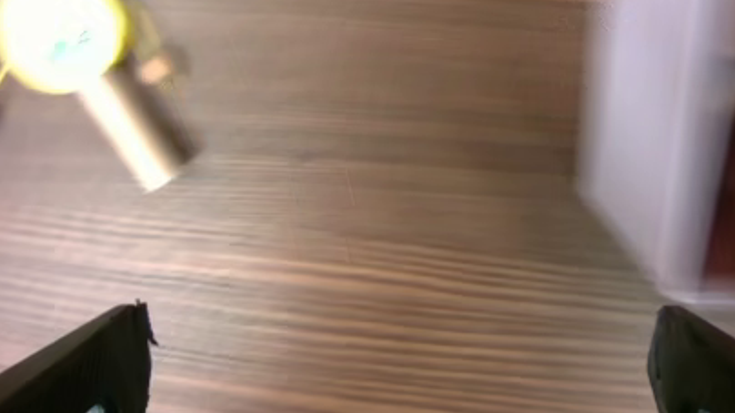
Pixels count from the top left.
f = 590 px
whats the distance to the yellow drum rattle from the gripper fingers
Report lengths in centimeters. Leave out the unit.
21.4
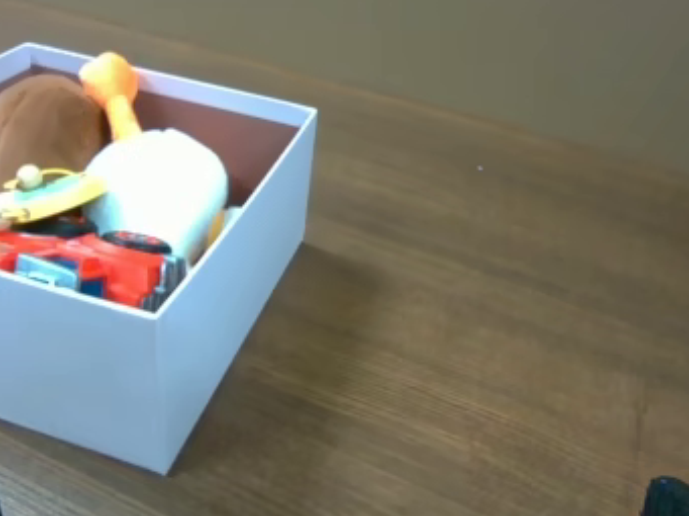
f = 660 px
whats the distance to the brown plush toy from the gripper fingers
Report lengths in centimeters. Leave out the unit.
29.4
